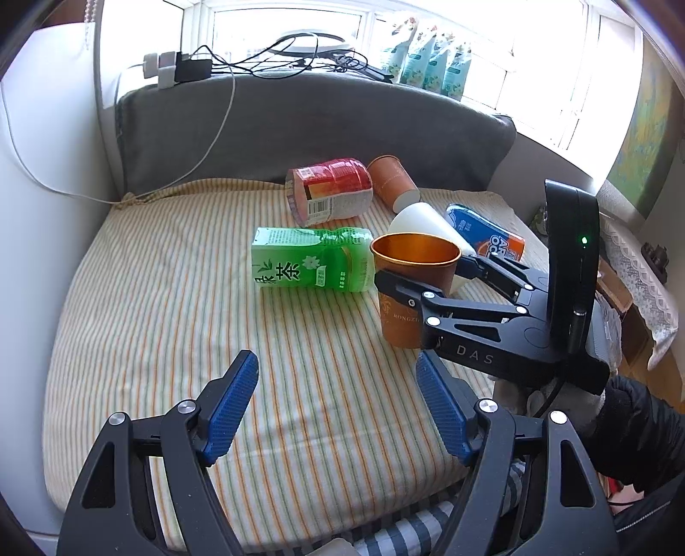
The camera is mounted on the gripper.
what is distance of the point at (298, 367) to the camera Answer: The estimated depth of the point at (298, 367) from the camera is 8.4in.
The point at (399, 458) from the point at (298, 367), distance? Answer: In the real scene, the point at (399, 458) and the point at (298, 367) are separated by 4.4in, point to point.
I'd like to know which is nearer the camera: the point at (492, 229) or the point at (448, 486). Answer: From the camera's viewpoint, the closer of the point at (492, 229) and the point at (448, 486) is the point at (448, 486).
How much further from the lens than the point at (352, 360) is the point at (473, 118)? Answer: Seen from the camera, the point at (473, 118) lies further off than the point at (352, 360) by about 7.7in.
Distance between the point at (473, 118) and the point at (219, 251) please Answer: Going straight from the point at (473, 118) to the point at (219, 251) covers 21.4in.
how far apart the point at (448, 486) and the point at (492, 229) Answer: A straight line from the point at (448, 486) to the point at (492, 229) would be 12.4in long.
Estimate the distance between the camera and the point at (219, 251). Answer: From where the picture was taken, the point at (219, 251) is about 11.6in away.
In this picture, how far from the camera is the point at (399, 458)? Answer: The depth of the point at (399, 458) is 6.6in.
